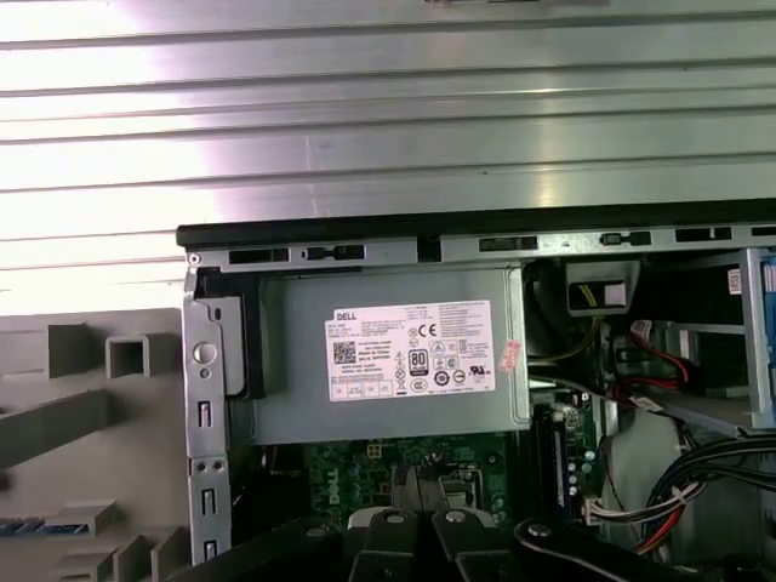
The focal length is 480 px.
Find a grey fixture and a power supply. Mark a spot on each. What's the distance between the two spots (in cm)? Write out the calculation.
Grey fixture: pixel (72, 414), depth ≈ 33.0 cm
Power supply: pixel (389, 357), depth ≈ 22.4 cm
Difference in the image plane ≈ 22.6 cm
Depth difference = 33.0 − 22.4 = 10.6 cm
Total distance = √(difference in the image plane² + depth difference²) = √(22.6² + 10.6²) = 25.0 cm
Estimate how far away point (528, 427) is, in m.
0.225
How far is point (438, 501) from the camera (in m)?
0.145
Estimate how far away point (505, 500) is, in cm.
36.2
